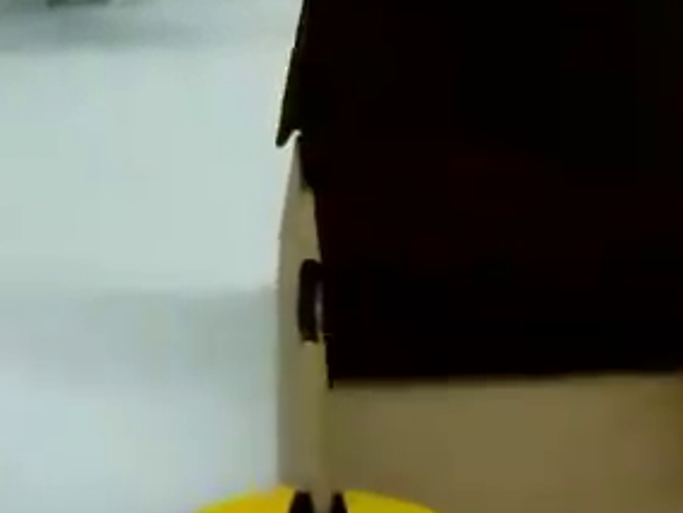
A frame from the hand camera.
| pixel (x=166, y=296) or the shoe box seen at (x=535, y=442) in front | the shoe box seen at (x=535, y=442) |
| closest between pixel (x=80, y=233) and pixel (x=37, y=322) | pixel (x=37, y=322) |
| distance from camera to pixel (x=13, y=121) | 296 mm |
